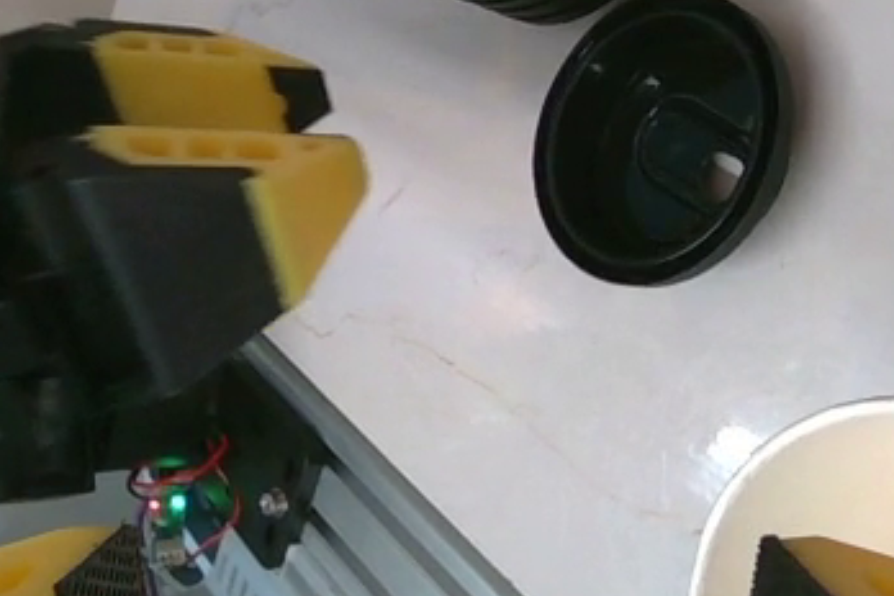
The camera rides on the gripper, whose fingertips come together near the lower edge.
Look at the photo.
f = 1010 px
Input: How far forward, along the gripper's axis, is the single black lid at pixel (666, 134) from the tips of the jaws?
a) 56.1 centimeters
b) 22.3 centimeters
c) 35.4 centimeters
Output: b
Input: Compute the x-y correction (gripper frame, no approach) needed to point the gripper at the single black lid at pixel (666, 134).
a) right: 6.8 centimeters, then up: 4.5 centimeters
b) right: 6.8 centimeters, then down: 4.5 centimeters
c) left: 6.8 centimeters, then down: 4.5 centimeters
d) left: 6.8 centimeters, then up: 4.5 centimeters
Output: b
